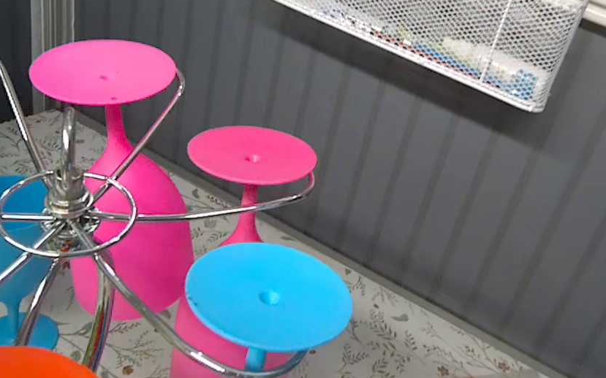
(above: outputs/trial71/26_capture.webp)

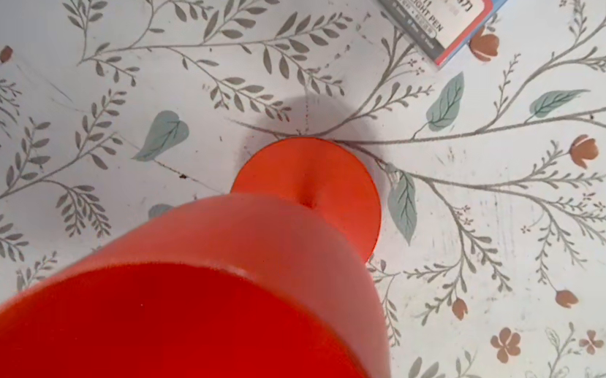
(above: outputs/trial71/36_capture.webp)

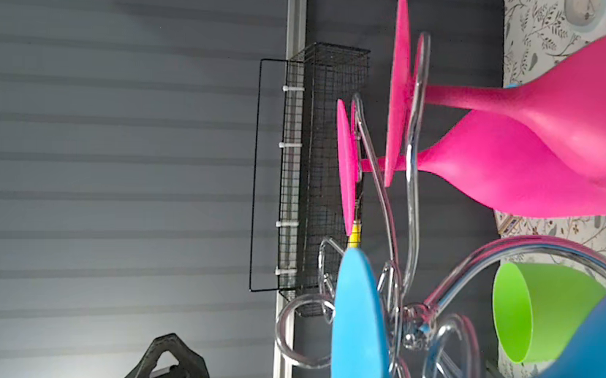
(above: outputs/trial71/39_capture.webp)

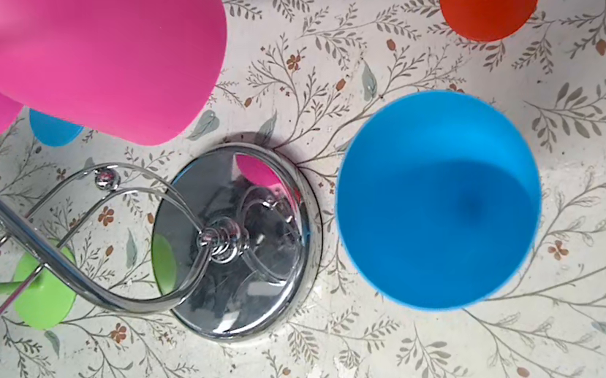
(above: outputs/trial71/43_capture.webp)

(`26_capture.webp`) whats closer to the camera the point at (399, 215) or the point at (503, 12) the point at (503, 12)
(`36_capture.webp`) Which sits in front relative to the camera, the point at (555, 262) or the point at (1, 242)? the point at (555, 262)
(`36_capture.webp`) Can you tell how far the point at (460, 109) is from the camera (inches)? 9.6 inches
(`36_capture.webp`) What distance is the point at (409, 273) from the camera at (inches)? 10.3 inches
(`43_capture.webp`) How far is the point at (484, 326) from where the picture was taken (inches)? 13.1 inches
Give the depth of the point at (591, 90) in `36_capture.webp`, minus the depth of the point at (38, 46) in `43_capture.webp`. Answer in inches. 1.6 inches
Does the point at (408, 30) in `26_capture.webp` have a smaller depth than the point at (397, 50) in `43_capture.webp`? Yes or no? no
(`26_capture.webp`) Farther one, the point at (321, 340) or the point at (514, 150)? the point at (514, 150)
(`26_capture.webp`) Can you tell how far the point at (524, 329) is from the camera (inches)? 27.5 inches
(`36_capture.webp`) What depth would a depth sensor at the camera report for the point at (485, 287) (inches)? 10.0 inches
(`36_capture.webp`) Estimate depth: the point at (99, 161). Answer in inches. 11.1 inches
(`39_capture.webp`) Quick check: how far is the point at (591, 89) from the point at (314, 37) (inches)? 28.6 inches
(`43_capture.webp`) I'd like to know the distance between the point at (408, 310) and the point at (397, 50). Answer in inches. 7.3 inches
